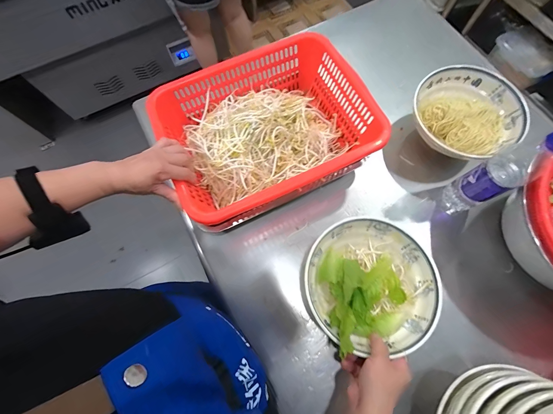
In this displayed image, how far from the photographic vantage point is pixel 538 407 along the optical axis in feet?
0.90

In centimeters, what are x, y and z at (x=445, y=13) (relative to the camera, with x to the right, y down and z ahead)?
(108.0, -124.0, 163.2)

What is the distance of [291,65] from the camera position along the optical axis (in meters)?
0.57

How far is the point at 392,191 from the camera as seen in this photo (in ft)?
1.89

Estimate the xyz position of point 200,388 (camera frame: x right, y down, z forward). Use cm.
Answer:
(-6.1, 14.7, 20.6)

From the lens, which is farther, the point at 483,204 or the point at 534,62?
the point at 534,62

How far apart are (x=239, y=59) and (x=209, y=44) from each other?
102.4 cm

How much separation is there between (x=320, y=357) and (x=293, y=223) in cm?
25.0

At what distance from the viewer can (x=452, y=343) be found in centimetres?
46.6

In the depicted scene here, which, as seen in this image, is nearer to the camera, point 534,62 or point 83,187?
point 83,187

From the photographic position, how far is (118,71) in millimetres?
1410

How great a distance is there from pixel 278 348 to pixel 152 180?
1.191 feet

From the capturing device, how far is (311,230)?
1.715 ft

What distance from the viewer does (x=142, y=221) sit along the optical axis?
1.28m

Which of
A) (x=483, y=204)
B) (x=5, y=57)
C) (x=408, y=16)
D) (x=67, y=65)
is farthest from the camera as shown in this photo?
(x=67, y=65)

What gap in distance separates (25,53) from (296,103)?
134.1cm

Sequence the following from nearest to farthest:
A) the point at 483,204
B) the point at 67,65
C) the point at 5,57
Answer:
the point at 483,204 < the point at 5,57 < the point at 67,65

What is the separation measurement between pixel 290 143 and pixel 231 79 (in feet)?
0.64

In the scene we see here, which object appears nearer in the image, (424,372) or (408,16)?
(424,372)

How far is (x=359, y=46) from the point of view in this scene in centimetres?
71.1

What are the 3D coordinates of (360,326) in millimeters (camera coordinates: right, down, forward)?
(137, 193, 412)

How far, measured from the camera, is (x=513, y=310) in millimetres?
489

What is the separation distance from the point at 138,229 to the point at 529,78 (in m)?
2.19
